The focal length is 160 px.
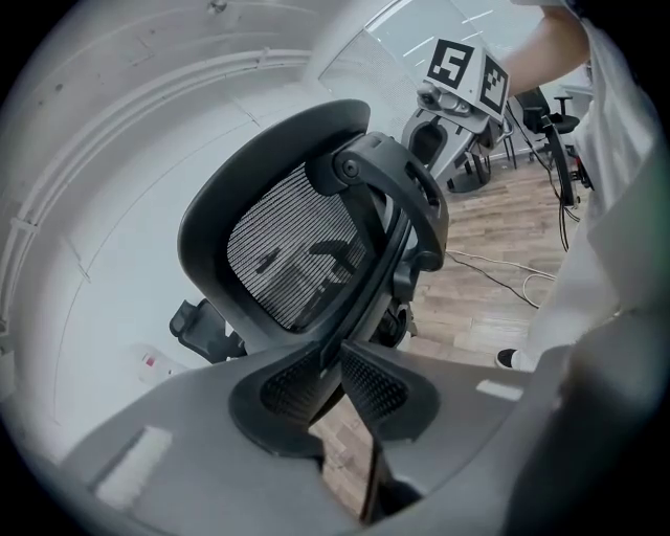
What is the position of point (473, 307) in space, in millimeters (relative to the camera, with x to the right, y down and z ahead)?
(905, 268, 779)

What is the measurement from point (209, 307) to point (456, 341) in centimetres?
188.6

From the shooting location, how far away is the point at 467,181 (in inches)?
58.71

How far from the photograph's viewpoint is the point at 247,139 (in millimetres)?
1464

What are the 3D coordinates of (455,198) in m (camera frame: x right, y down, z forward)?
(1.465, -0.788, 1.478)

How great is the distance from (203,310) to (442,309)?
6.265ft

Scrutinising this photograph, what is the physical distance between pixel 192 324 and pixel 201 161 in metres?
1.63

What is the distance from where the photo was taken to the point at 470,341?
26.84 inches

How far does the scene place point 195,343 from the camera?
1.08 metres

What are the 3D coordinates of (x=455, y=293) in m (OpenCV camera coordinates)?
(0.866, 0.198, 0.915)

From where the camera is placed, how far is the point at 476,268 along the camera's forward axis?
2.935ft

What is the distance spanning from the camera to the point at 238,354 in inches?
46.79

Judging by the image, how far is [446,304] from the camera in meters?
0.92

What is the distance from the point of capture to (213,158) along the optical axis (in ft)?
4.14

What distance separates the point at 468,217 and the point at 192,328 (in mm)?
2774

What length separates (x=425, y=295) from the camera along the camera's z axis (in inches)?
42.17
